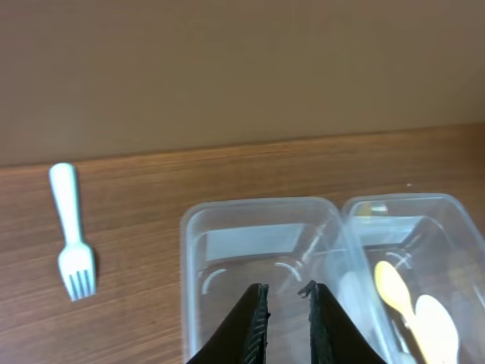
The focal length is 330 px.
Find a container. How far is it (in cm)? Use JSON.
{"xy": [276, 242], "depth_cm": 32.7}
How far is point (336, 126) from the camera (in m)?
0.487
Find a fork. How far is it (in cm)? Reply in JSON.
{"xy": [76, 266], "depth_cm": 30.2}
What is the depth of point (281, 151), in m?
0.457
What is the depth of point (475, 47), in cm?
44.0
